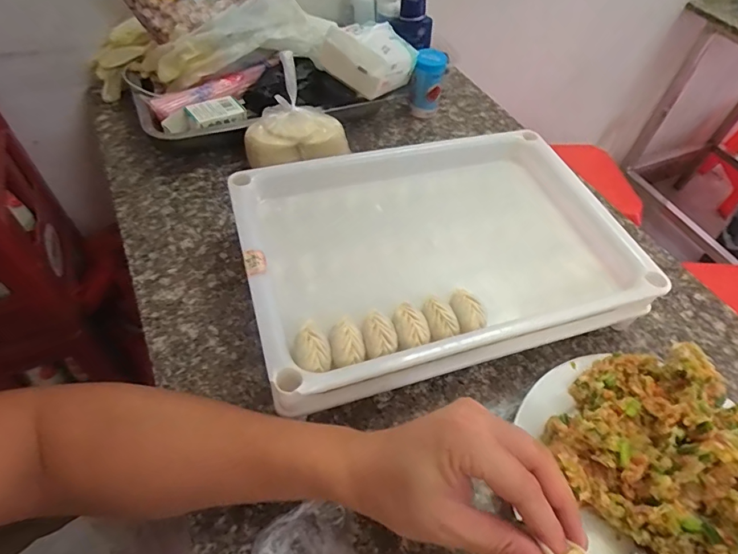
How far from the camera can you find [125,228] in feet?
1.75

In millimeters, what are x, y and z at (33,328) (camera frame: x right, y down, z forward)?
(-493, 74, 676)

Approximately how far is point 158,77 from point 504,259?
1.739 ft

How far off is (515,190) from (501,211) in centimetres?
4.1

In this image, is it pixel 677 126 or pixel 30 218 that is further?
pixel 677 126

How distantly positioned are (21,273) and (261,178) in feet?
1.29

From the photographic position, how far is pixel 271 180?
1.586 feet

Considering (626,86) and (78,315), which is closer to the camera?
(78,315)

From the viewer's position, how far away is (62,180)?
2.857ft

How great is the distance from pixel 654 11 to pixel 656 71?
0.18 meters

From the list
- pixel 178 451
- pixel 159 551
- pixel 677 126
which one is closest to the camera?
pixel 178 451

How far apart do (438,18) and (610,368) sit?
103.2 cm

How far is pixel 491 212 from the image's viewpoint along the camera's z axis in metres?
0.50

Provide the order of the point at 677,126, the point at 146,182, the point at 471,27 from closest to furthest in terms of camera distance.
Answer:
1. the point at 146,182
2. the point at 471,27
3. the point at 677,126

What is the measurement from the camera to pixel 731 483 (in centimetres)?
31.0

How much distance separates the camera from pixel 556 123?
146.3 cm

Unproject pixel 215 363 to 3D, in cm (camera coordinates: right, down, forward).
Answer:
(-14.5, 8.2, 43.3)

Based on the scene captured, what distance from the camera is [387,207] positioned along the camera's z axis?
0.49 m

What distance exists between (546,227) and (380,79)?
28.4 cm

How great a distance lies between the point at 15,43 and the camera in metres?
0.65

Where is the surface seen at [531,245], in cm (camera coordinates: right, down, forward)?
(17.4, -3.4, 47.4)

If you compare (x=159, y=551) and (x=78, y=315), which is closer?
(x=159, y=551)

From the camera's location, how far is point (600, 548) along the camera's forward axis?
34.5 cm
